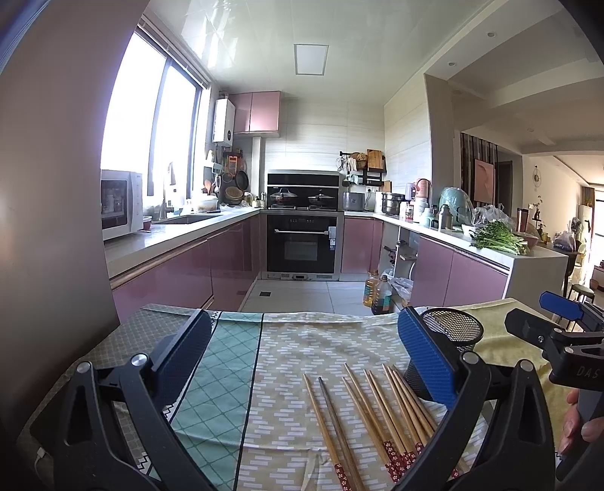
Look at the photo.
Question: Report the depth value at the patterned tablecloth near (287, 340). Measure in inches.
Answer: about 14.4 inches

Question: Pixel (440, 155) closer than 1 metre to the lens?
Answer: no

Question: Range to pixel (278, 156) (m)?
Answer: about 2.875 metres

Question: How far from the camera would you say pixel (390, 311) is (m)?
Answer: about 1.856 metres

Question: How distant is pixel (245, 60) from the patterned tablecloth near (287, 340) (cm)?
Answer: about 240.3 centimetres

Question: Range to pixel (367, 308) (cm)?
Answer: about 200.9 centimetres

